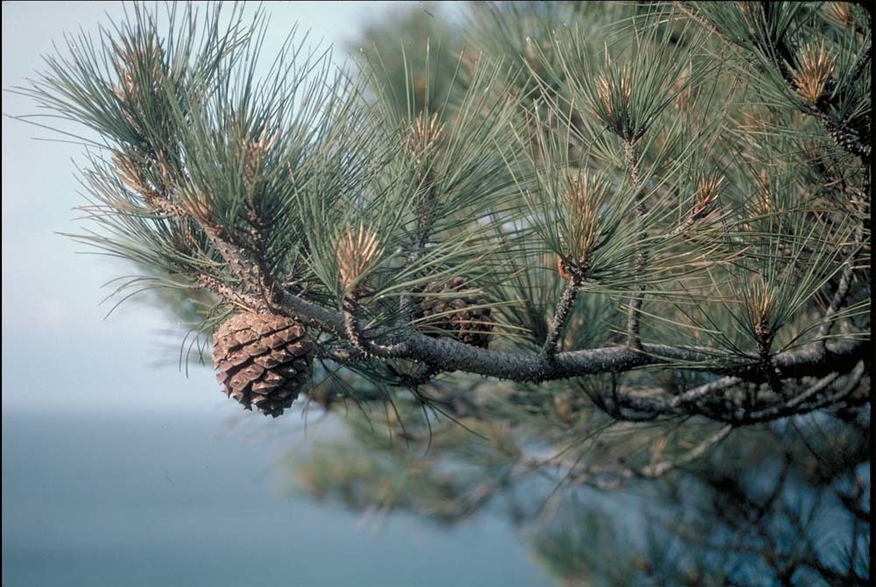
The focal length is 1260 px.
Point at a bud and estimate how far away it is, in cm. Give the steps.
Pixel: (582, 219)
Endpoints: (578, 269), (585, 171)
Apparent size = √((585 - 578)² + (269 - 171)²) = 98 px
Real size ≈ 10.4 cm
Depth = focal length · real size / apparent size = 1260 · 10.4 / 98 = 133.7 cm
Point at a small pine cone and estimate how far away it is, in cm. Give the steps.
Pixel: (262, 360)
Endpoints: (229, 319), (294, 399)
Apparent size = √((294 - 229)² + (399 - 319)²) = 103 px
Real size ≈ 11.0 cm
Depth = focal length · real size / apparent size = 1260 · 11.0 / 103 = 134.6 cm
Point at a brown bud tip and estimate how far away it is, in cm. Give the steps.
Pixel: (356, 254)
Endpoints: (343, 286), (365, 229)
Apparent size = √((365 - 343)² + (286 - 229)²) = 61 px
Real size ≈ 6.0 cm
Depth = focal length · real size / apparent size = 1260 · 6.0 / 61 = 123.9 cm
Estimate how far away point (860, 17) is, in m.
1.645
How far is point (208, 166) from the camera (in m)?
1.212
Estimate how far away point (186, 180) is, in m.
1.249
